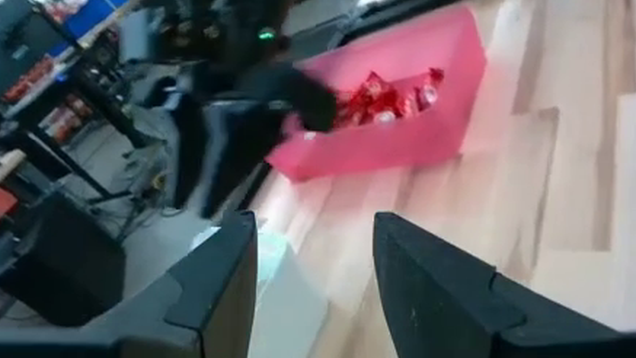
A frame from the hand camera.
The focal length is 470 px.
A string stretched from the spot at pixel (118, 99) to the spot at pixel (590, 299) would measure 13 ft.
A string stretched from the spot at pixel (312, 341) to the spot at pixel (181, 243) would measure 7 ft.
A string stretched from the spot at pixel (315, 89) to the spot at pixel (310, 38) would measure 11 ft.
The distance from the camera to the spot at pixel (310, 38) is 12 ft.
The camera sees the spot at pixel (315, 89) at a depth of 1 ft.
